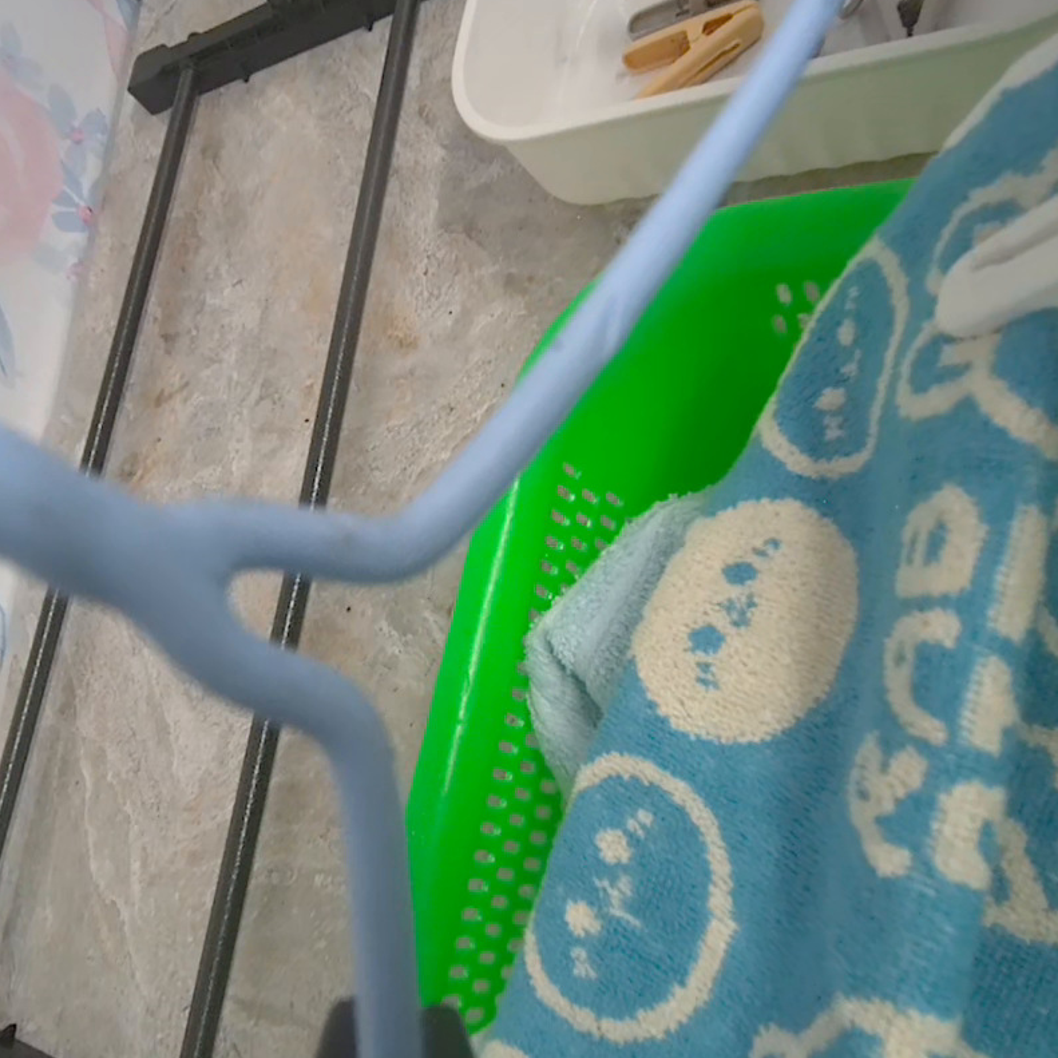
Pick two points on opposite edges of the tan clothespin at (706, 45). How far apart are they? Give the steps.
Real size ~ 5.2 cm
Endpoints: (644, 71), (763, 23)
Size in the image = sqrt((763 - 644)**2 + (71 - 23)**2) = 128 px
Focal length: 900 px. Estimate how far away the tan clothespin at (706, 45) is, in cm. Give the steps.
Distance from the camera = focal length * real size / size in the image = 900 * 5.2 / 128 = 36.6 cm
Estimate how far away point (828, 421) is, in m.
0.182
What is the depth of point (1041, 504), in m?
0.125
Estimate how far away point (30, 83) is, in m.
0.664
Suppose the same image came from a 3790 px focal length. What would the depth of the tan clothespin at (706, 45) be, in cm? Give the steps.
Distance from the camera = focal length * real size / size in the image = 3790 * 5.2 / 128 = 154.0 cm
